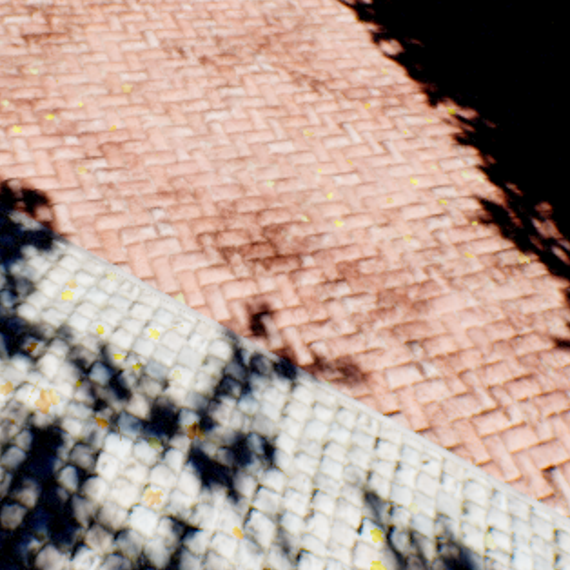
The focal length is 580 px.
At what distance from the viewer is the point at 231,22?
673cm

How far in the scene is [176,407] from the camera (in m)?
4.31

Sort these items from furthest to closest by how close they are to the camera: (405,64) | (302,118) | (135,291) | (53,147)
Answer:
1. (405,64)
2. (302,118)
3. (53,147)
4. (135,291)

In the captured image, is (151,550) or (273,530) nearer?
(151,550)

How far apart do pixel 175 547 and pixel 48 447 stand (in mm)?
996

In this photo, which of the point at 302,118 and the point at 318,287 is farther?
the point at 302,118

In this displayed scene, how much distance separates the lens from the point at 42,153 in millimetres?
5027

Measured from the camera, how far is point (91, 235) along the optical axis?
190 inches

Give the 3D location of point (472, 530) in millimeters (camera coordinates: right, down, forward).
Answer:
(1254, 1660, 4753)

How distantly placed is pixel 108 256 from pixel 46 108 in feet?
5.86

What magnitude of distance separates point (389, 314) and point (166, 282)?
2.00 metres

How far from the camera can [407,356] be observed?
534 cm

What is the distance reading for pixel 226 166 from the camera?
566cm

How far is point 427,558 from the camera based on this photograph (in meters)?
4.49

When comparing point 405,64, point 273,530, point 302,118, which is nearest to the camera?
point 273,530

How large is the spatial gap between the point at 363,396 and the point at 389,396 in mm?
220

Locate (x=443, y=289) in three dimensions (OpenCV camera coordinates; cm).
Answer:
(142, -2, 581)

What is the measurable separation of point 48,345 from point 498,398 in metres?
3.70

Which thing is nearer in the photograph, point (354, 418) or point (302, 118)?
point (354, 418)

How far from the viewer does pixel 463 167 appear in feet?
22.1

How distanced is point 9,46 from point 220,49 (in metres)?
2.38

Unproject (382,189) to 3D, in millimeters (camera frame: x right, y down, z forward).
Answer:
(970, -1021, 6179)

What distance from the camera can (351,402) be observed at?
194 inches
